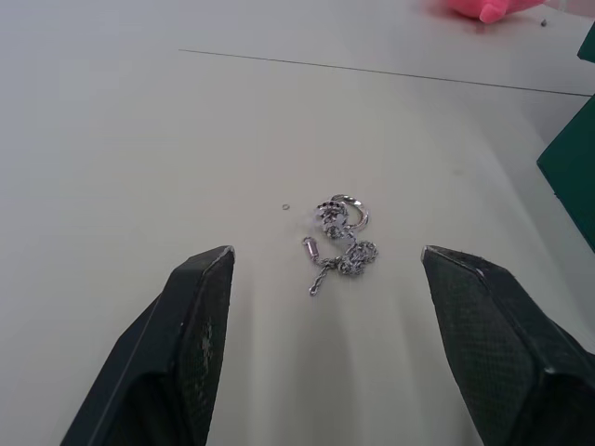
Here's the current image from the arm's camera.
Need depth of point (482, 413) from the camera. Around 6.9 centimetres.
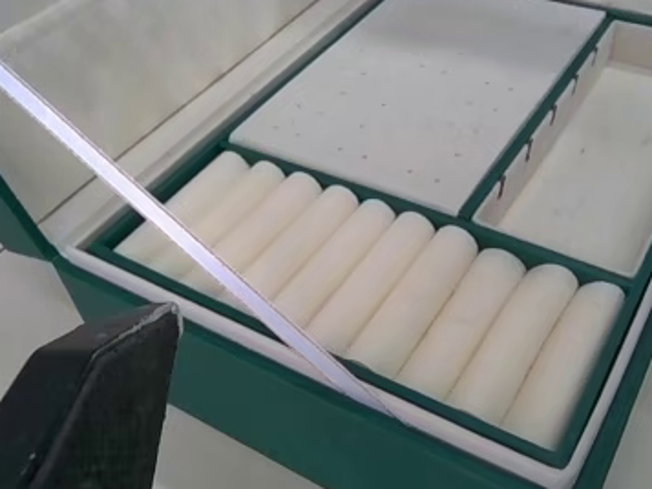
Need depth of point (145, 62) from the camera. Around 26.8 centimetres.
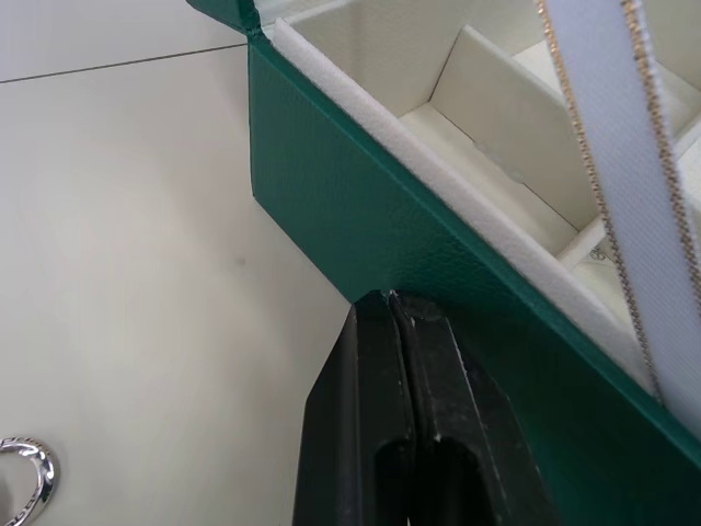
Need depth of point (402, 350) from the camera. Around 7.0 centimetres.
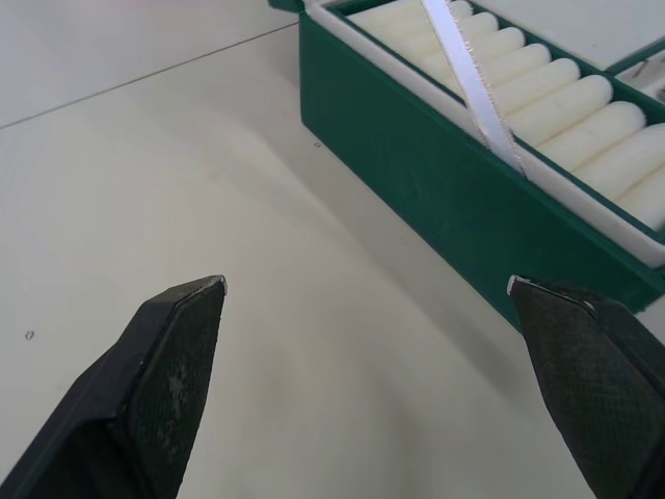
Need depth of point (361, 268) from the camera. Around 17.5 centimetres.
